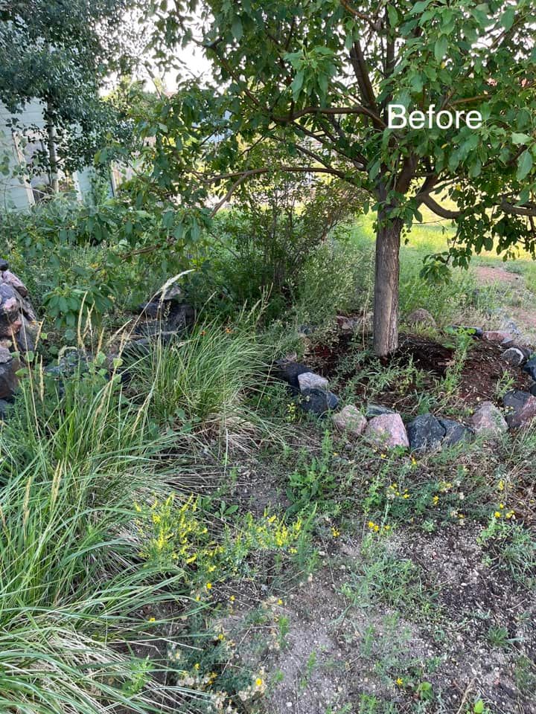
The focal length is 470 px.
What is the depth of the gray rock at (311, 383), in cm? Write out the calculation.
Opposite edges: (298, 382), (328, 380)
True size ≈ 18.0 cm
Size in the image = sqrt((328 - 298)^2 + (382 - 380)^2) = 30 px
Distance = focal length * true size / size in the image = 470 * 18.0 / 30 = 282.0 cm
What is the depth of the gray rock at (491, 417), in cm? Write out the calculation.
Opposite edges: (469, 422), (506, 422)
True size ≈ 20.6 cm
Size in the image = 506 - 469 = 37 px
Distance = focal length * true size / size in the image = 470 * 20.6 / 37 = 261.7 cm
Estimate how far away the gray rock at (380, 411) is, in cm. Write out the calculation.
Opposite edges: (366, 416), (393, 410)
True size ≈ 15.8 cm
Size in the image = sqrt((393 - 366)^2 + (416 - 410)^2) = 28 px
Distance = focal length * true size / size in the image = 470 * 15.8 / 28 = 265.2 cm
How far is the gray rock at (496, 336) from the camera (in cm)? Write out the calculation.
Opposite edges: (482, 336), (512, 338)
True size ≈ 22.7 cm
Size in the image = sqrt((512 - 482)^2 + (338 - 336)^2) = 30 px
Distance = focal length * true size / size in the image = 470 * 22.7 / 30 = 355.6 cm
